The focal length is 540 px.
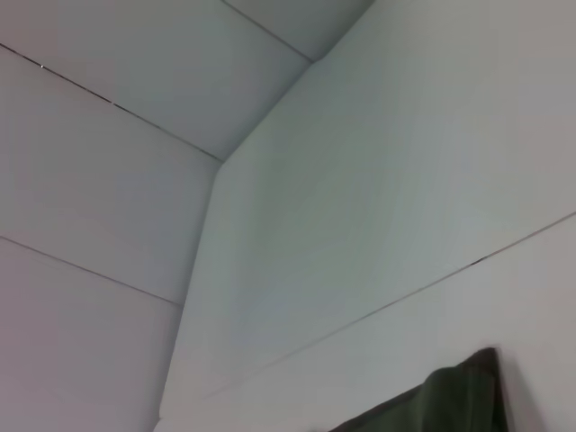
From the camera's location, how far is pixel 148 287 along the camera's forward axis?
106.6 cm

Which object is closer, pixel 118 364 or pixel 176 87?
pixel 118 364

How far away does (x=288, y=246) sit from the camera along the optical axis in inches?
31.03

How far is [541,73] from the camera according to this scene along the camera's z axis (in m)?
0.495

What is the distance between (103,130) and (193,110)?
0.623ft

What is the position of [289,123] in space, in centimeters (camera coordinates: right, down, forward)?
(-0.8, -17.6, 101.5)

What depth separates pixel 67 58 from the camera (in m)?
1.095

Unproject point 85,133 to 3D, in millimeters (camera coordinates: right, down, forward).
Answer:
(-426, -174, 1128)

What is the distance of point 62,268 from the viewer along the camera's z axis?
39.04 inches

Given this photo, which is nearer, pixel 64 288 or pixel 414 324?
pixel 414 324

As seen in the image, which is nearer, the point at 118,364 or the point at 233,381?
the point at 233,381

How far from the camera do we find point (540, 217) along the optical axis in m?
0.426

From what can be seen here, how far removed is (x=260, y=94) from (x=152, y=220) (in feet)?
1.118

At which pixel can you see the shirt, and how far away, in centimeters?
[441, 400], 41.8 centimeters

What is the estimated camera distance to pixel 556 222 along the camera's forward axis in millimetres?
411

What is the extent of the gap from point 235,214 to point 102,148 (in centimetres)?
32.3

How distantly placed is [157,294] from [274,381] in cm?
47.9

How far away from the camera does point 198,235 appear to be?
1.177 metres
